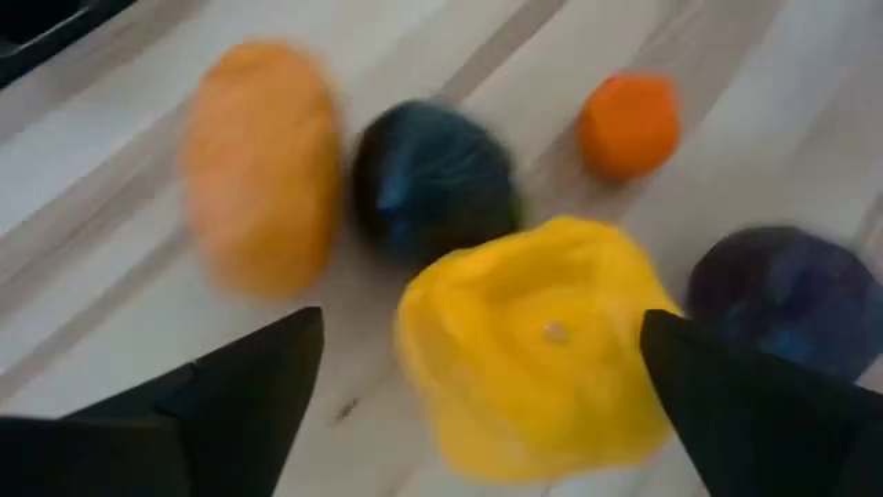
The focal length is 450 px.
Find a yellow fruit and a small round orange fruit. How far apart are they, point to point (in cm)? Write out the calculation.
Yellow fruit: at (531, 345), depth ≈ 10.9 cm
Small round orange fruit: at (628, 122), depth ≈ 17.3 cm
Difference in the image plane ≈ 8.8 cm
Depth difference = 17.3 − 10.9 = 6.4 cm
Distance = √(difference in the image plane² + depth difference²) = √(8.8² + 6.4²) = 10.9 cm
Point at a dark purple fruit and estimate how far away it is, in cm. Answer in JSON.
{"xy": [787, 297], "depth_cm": 14.7}
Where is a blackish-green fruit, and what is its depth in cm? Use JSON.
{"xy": [431, 180], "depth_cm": 13.5}
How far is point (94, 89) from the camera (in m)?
0.187
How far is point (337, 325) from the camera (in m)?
0.172
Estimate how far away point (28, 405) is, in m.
0.155
